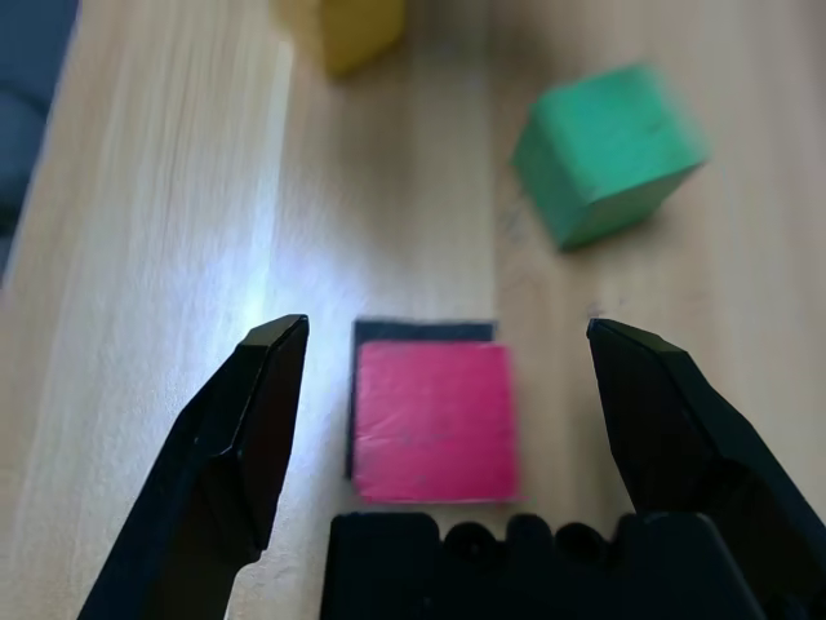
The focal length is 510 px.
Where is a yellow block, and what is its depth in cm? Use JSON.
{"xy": [345, 32], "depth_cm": 19.2}
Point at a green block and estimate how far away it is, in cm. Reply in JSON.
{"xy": [609, 145], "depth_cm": 16.3}
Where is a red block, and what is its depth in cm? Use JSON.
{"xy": [434, 401], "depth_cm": 13.3}
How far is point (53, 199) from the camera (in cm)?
18.6
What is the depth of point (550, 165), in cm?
17.4
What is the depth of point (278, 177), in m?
0.193
